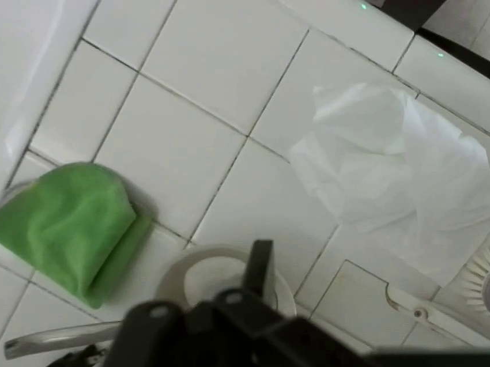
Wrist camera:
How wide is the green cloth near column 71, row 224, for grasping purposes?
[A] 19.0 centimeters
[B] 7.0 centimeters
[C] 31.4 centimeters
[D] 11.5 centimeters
D
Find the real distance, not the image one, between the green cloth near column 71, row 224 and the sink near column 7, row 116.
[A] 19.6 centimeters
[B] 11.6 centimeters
B
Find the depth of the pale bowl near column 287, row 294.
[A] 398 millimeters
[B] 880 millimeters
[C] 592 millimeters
A
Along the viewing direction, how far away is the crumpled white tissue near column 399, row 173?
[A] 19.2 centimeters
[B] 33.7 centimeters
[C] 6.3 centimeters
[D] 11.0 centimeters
B
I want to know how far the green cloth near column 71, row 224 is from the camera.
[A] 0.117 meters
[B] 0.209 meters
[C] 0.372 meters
C
